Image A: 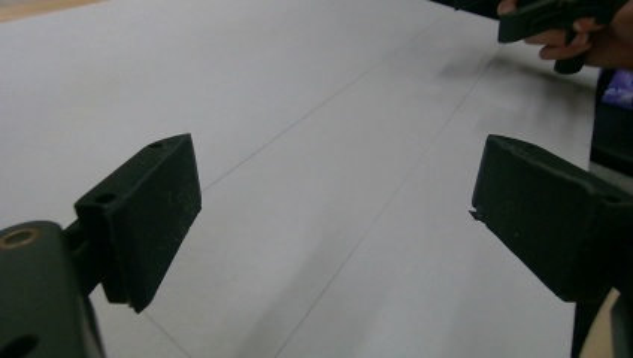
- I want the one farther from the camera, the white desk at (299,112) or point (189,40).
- point (189,40)
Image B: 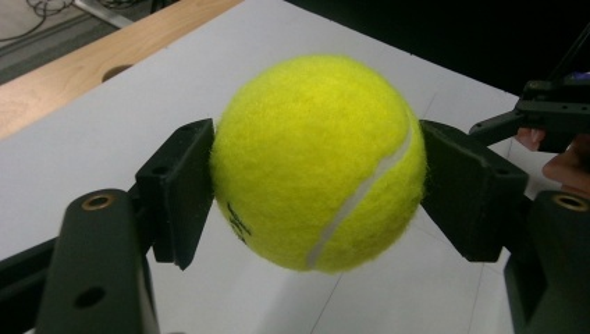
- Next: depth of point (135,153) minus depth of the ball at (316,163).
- 0.187 m
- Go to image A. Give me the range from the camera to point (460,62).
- 0.365 m
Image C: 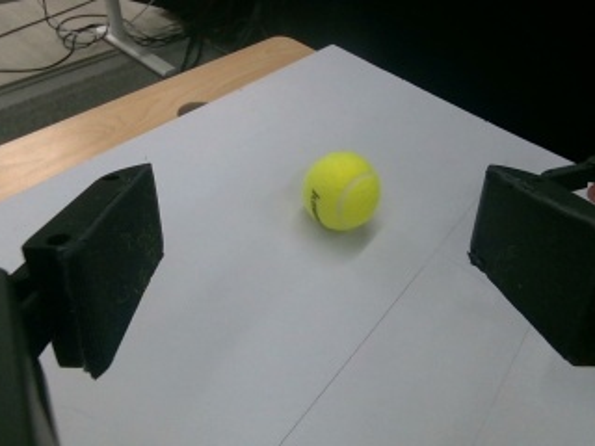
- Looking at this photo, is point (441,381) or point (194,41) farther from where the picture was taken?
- point (194,41)
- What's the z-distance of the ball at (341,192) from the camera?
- 0.321 m
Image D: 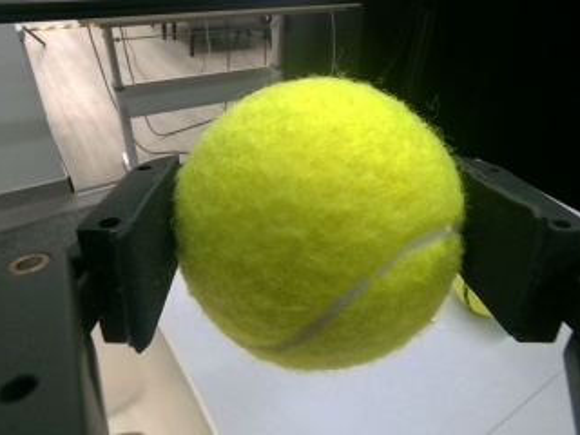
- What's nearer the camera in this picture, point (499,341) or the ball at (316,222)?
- the ball at (316,222)
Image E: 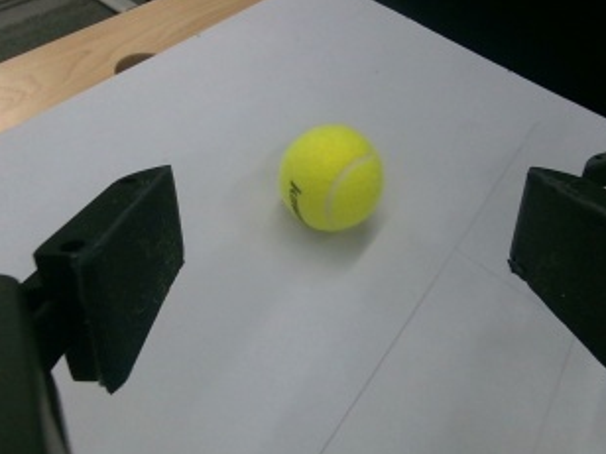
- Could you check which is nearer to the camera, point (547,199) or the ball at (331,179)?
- point (547,199)
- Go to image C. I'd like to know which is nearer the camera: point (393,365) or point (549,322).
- point (549,322)
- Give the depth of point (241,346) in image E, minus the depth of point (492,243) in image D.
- 0.148 m
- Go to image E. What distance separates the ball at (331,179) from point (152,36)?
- 0.301 m
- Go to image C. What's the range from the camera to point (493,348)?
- 0.307 m
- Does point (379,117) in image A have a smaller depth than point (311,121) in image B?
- no
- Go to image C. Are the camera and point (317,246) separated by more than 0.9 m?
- no
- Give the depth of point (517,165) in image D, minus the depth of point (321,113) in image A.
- 1.057 m
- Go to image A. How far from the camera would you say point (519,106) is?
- 0.310 m
